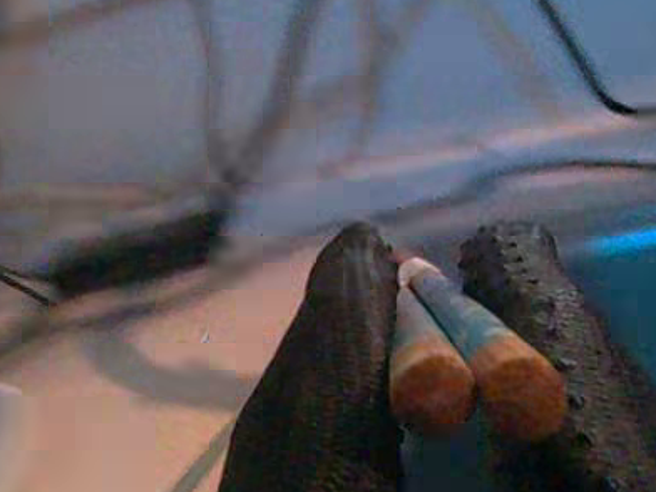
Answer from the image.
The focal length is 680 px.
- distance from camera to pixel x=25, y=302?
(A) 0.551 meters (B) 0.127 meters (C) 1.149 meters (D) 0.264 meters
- (A)
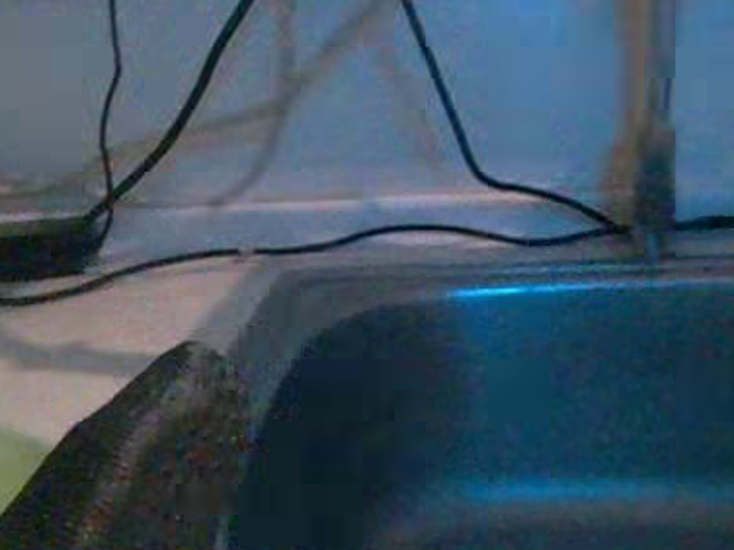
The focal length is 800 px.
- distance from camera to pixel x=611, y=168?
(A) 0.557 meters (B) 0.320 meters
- (A)
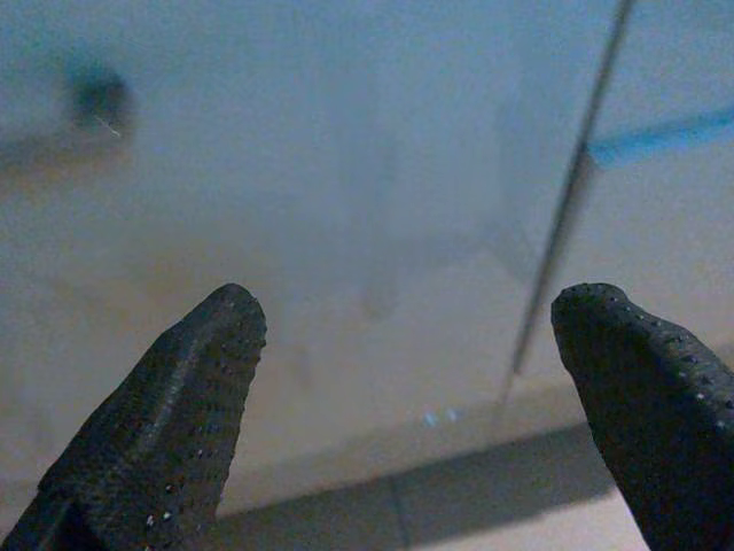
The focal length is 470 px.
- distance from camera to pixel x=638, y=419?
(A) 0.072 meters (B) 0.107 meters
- (A)
